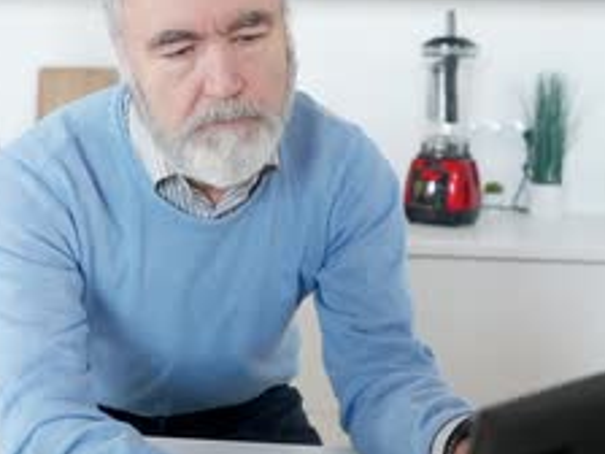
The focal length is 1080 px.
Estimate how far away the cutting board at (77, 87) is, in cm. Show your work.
Endpoints: (35, 109), (116, 71)
Real size ≈ 24.6 cm
Size in pixels = sqrt((116 - 35)^2 + (109 - 71)^2) = 89 px
Distance = focal length * real size / size in pixels = 1080 * 24.6 / 89 = 298.5 cm
